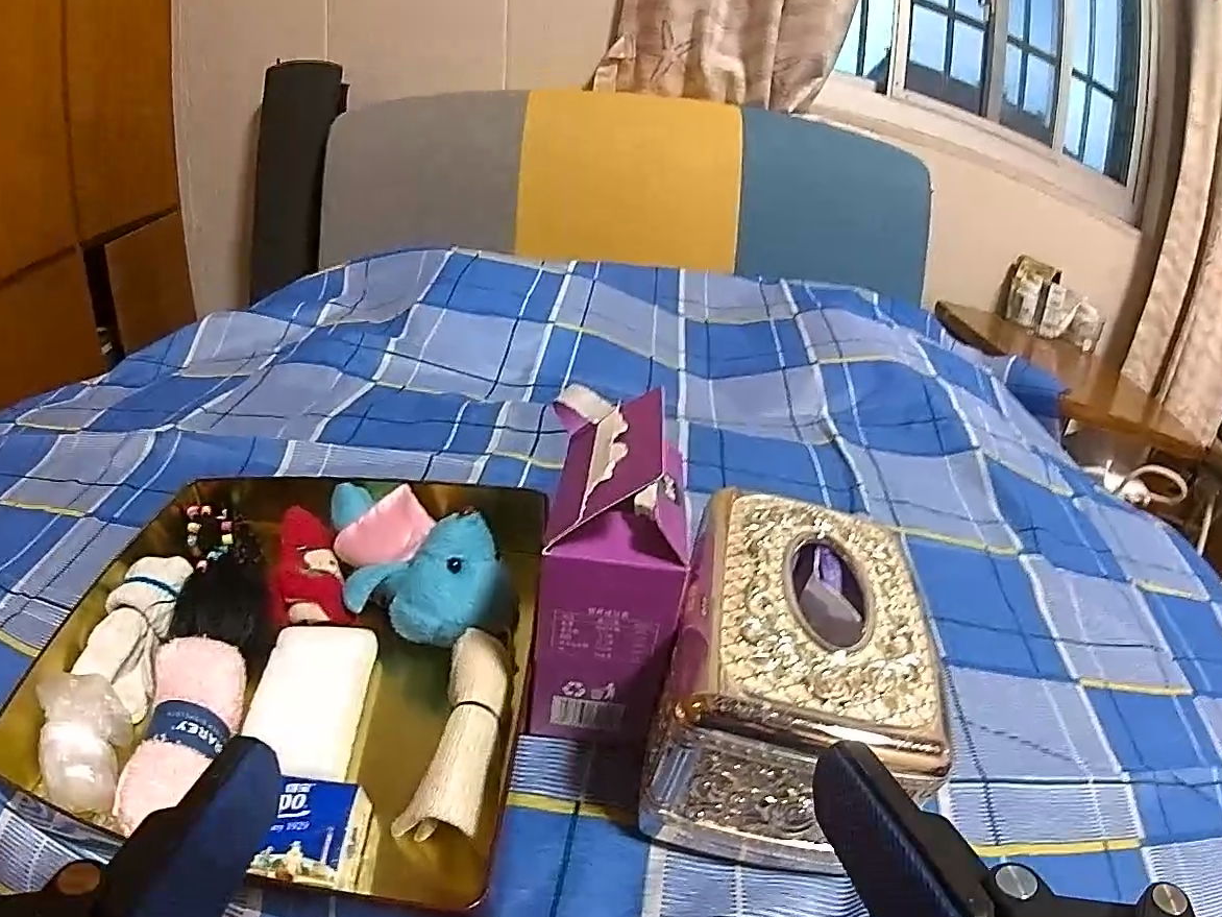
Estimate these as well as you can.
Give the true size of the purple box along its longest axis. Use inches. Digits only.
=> 6.4
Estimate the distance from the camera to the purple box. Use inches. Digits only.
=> 9.9
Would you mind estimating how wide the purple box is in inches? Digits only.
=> 2.2
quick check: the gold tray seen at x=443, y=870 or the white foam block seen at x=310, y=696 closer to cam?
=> gold tray
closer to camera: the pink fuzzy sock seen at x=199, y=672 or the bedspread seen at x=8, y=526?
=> pink fuzzy sock
